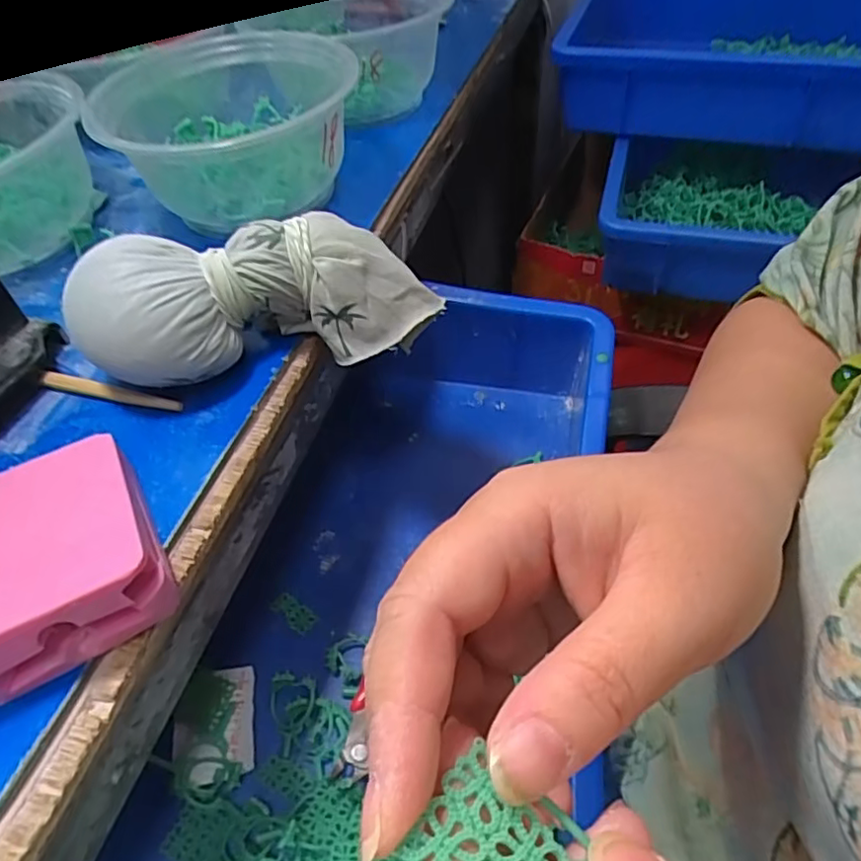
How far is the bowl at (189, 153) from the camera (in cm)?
33.4
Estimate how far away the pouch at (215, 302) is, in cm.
25.3
